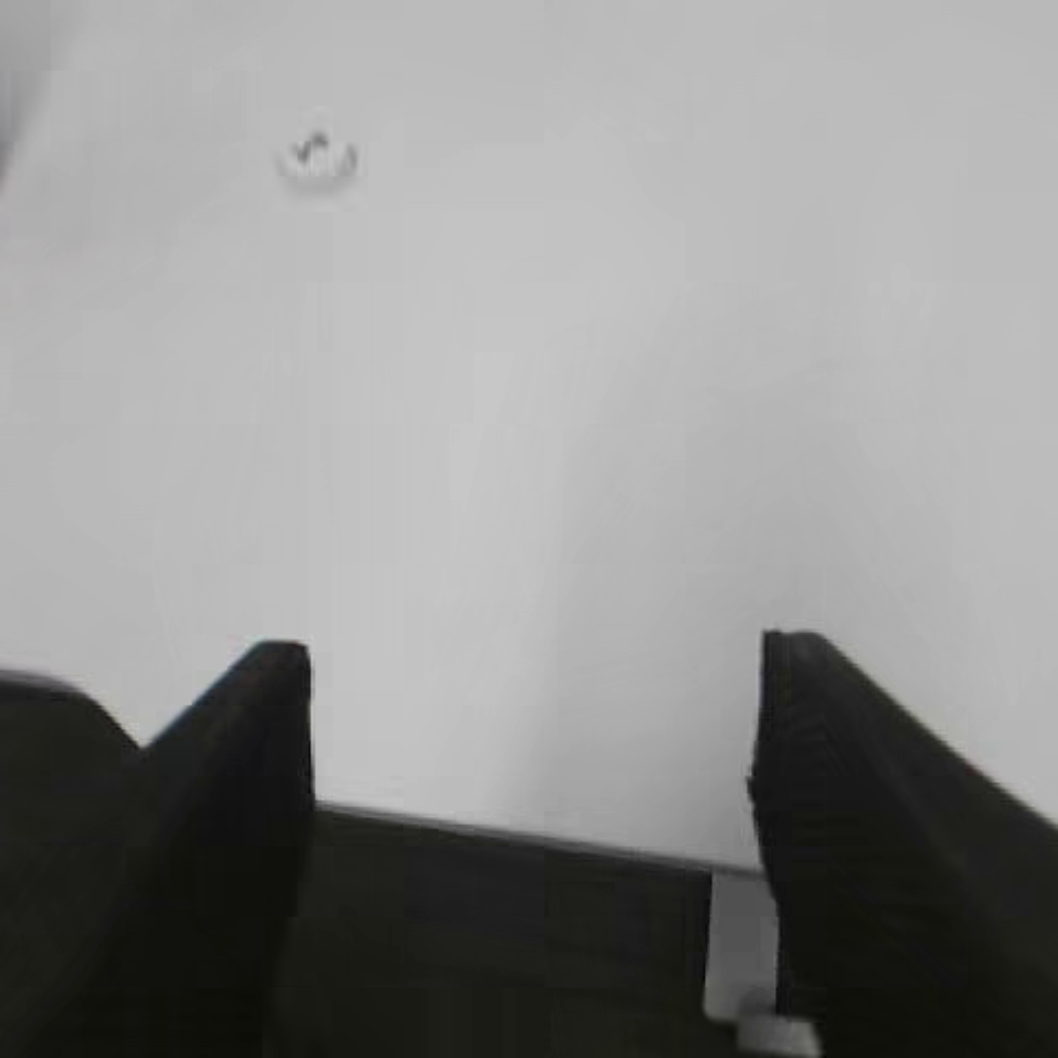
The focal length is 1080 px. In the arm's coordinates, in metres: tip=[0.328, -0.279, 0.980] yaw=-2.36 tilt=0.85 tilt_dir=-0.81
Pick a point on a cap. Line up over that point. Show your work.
Cap: at (314, 157)
Spot straight below the gripper: (499, 949)
Offset right in the picture ≈ -0.074 m
Offset up in the picture ≈ 0.254 m
Picture right, in the arm's axes = (cos(yaw), sin(yaw)) = (cos(-2.36), sin(-2.36)) = (-0.710, -0.704)
Picture up, in the arm's axes = (-sin(yaw), cos(yaw)) = (0.704, -0.710)
Move = offset right × picture right + offset up × picture up = -0.074 × (-0.710, -0.704) + 0.254 × (0.704, -0.710) = (0.231, -0.128) m
Goal = tip + move = (0.328, -0.279) + (0.231, -0.128) = (0.559, -0.407) m
Length of the move = √(0.231² + (-0.128)²) = 0.264 m
Lined up before moving (within 0.02 m)? 0.264 ≥ 0.02, so no
